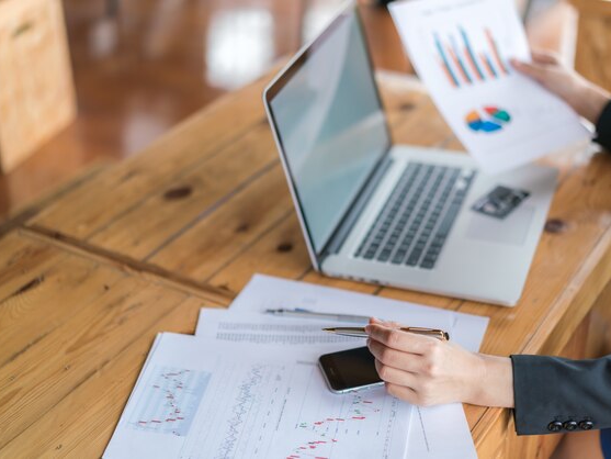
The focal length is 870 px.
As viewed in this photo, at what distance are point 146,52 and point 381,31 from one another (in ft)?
3.34

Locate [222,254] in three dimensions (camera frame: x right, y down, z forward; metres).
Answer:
(-0.12, 0.04, 1.26)

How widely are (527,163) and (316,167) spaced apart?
16.6 inches

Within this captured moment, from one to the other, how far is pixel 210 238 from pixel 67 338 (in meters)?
0.29

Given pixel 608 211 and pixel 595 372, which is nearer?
pixel 595 372

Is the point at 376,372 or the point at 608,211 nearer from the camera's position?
the point at 376,372

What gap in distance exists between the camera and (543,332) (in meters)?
1.10

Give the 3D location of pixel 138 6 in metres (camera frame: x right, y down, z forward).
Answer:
(-0.75, -1.01, 3.93)

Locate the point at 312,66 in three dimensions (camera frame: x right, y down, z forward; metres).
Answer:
(0.01, -0.24, 1.27)

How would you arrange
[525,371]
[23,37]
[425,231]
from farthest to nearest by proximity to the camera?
1. [23,37]
2. [425,231]
3. [525,371]

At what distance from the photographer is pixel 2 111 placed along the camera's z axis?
269 cm

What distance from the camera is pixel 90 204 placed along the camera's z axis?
53.9 inches

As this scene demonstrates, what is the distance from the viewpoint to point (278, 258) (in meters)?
1.25

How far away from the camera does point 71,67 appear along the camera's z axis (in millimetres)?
3343

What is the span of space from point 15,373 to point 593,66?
1.71 m

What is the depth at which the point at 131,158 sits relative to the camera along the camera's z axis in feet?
4.95

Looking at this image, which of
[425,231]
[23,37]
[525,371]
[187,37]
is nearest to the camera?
[525,371]

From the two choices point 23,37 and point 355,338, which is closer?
point 355,338

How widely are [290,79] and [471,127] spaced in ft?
1.08

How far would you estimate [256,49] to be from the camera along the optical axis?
3600 mm

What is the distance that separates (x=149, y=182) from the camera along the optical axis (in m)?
1.43

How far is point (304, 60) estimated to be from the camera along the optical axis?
1.24m

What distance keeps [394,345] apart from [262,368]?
0.16 m
